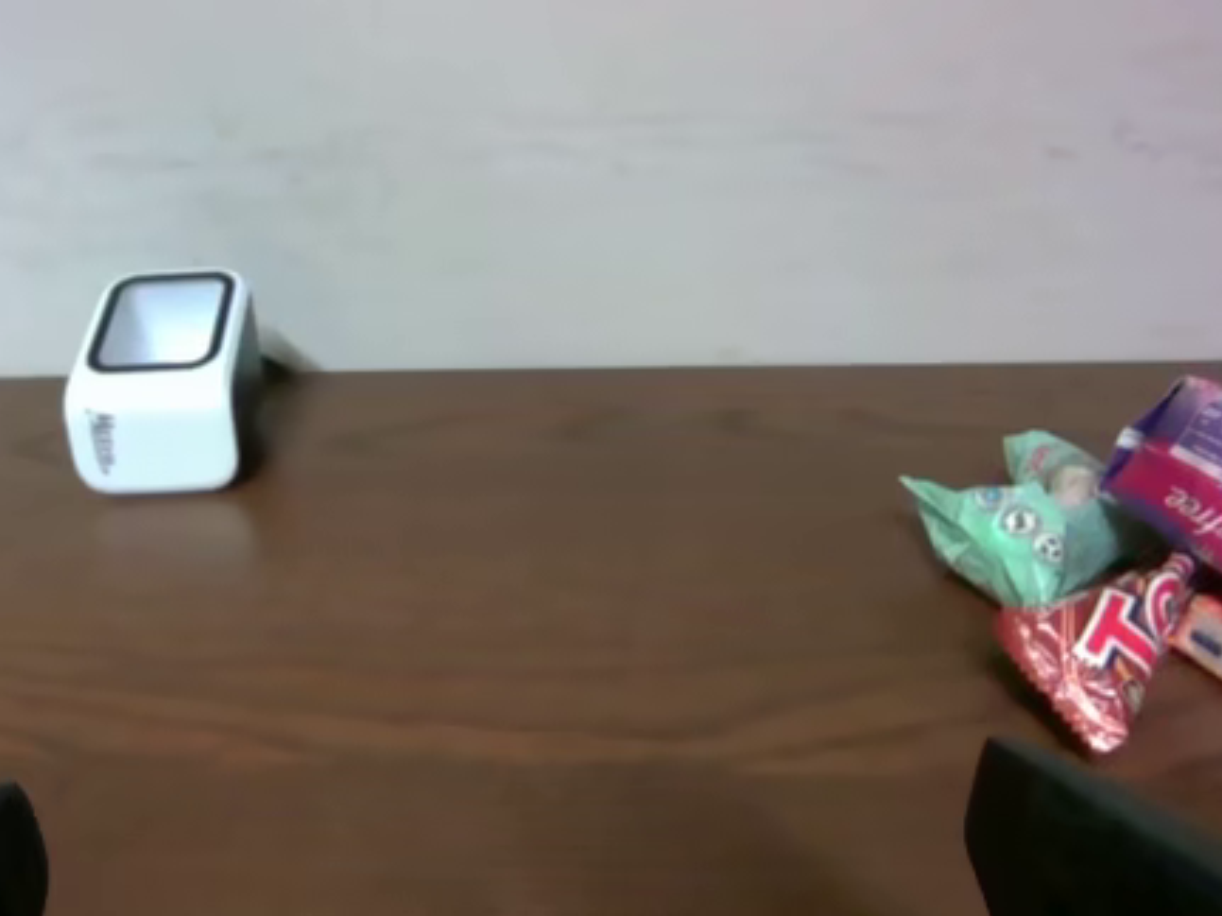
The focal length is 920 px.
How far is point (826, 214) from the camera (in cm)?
54.8
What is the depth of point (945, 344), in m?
0.58
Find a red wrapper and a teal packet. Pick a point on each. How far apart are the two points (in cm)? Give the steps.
Red wrapper: at (1084, 642), depth ≈ 30.8 cm
Teal packet: at (1027, 537), depth ≈ 36.5 cm
Difference in the image plane ≈ 3.7 cm
Depth difference = 36.5 − 30.8 = 5.7 cm
Straight-line distance = √(difference in the image plane² + depth difference²) = √(3.7² + 5.7²) = 6.8 cm
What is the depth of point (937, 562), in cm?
41.1
